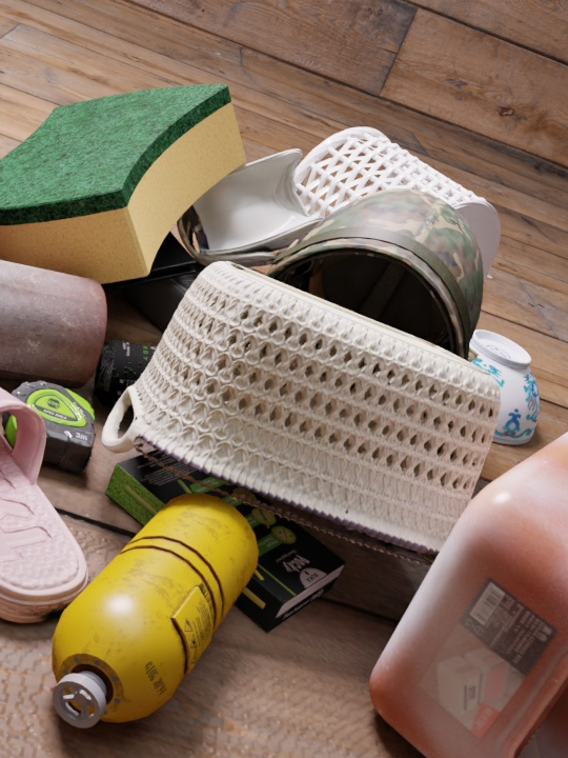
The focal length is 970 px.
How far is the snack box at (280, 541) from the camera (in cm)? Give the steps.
Endpoints: (132, 457), (306, 604)
Actual size ≈ 15.4 cm
Apparent size = √((306 - 132)² + (604 - 457)²) = 228 px
Distance from the camera = focal length × actual size / apparent size = 970 × 15.4 / 228 = 65.5 cm
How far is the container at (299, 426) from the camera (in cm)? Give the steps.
Endpoints: (155, 348), (485, 464)
Actual size ≈ 23.7 cm
Apparent size = √((485 - 155)² + (464 - 348)²) = 350 px
Distance from the camera = focal length × actual size / apparent size = 970 × 23.7 / 350 = 65.7 cm
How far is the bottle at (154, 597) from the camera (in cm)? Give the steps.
Endpoints: (244, 519), (57, 715)
Actual size ≈ 14.6 cm
Apparent size = √((244 - 57)² + (715 - 519)²) = 271 px
Distance from the camera = focal length × actual size / apparent size = 970 × 14.6 / 271 = 52.3 cm
